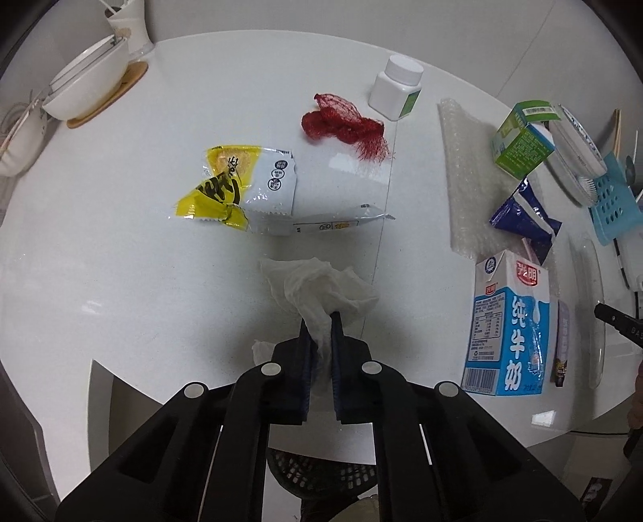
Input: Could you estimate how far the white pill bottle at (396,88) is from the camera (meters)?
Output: 0.188 m
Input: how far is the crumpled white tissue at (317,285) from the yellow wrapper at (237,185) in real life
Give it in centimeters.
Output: 10.9 cm
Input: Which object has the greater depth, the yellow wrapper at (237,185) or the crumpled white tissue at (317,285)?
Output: the yellow wrapper
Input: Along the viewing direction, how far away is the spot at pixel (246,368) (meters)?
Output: 0.146 m
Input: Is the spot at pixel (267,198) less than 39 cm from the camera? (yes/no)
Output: yes
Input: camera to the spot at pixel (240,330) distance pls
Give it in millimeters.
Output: 153 mm
